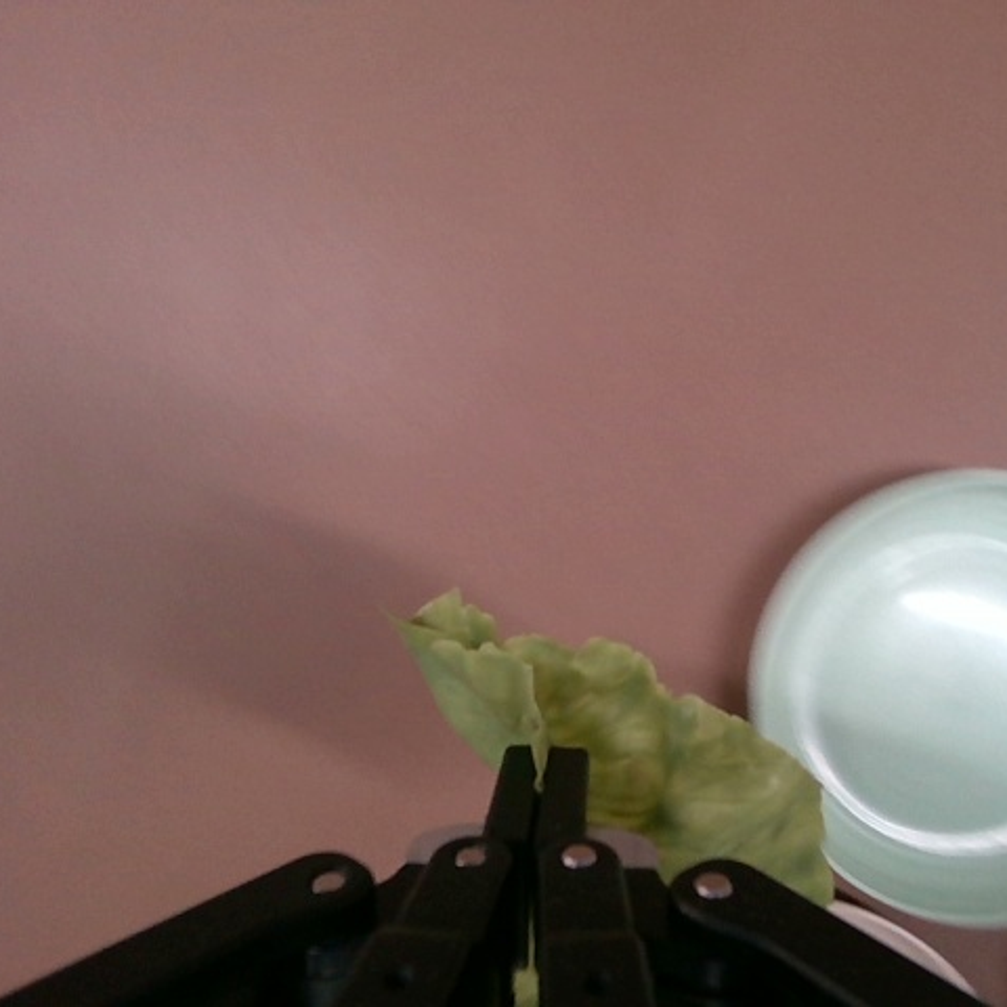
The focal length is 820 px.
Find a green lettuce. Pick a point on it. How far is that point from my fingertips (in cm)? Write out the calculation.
Where the fingertips would meet: pixel (545, 820), depth ~ 16.4 cm
Green lettuce: pixel (684, 775), depth ~ 16.7 cm
Ahead = object depth - fingertip depth = 16.7 - 16.4 = 0.3 cm
Right of the fingertips ~ 2.9 cm
Down from the fingertips ~ -0.8 cm
Distance = sqrt(ahead**2 + right**2 + down**2) = sqrt(0.3**2 + 2.9**2 + (-0.8)**2) = 3.0 cm
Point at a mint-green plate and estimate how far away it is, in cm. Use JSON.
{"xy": [982, 659], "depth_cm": 36.8}
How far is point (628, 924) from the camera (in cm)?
9.9
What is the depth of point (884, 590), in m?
0.368
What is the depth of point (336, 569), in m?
0.385
